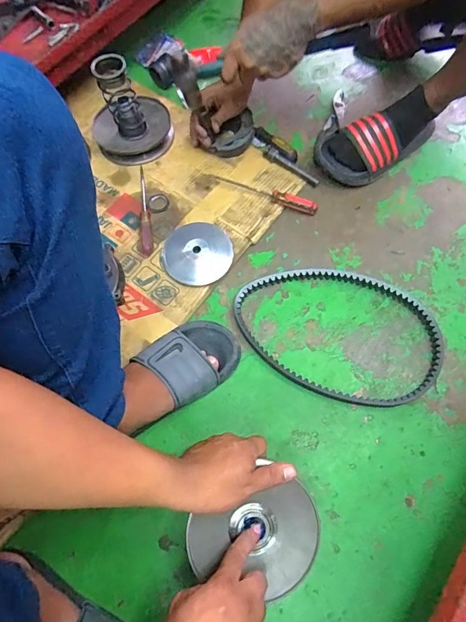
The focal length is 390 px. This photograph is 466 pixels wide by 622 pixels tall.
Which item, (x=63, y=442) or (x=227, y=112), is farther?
(x=227, y=112)

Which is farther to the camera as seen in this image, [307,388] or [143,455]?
[307,388]

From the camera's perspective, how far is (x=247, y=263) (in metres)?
0.683

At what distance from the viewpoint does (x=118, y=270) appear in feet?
2.222

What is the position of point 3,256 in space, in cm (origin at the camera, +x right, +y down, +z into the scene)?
(-15.5, -3.7, 27.0)

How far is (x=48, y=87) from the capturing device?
279mm

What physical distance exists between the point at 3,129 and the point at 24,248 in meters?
0.074

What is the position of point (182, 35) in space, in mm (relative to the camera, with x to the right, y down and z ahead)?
(-113, -633, 897)

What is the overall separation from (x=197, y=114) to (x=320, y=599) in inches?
29.77

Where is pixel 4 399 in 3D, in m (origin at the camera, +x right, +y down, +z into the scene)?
(-0.166, 0.065, 0.292)

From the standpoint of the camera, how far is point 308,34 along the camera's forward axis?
20.87 inches

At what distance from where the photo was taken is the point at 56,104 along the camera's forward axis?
282mm

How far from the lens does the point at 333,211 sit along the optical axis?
2.308ft

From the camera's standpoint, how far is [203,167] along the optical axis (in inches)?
29.12

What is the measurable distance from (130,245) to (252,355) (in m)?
0.290

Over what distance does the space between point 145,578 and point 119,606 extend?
0.139 ft

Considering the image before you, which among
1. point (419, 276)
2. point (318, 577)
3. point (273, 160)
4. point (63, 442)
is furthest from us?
point (273, 160)

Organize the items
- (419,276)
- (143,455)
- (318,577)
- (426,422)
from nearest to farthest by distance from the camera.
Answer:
(143,455) < (318,577) < (426,422) < (419,276)

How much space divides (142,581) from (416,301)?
579 millimetres

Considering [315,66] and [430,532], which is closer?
[430,532]

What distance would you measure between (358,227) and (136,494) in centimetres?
56.1

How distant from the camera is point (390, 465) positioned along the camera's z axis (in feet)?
1.794

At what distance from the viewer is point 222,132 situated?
0.752 metres
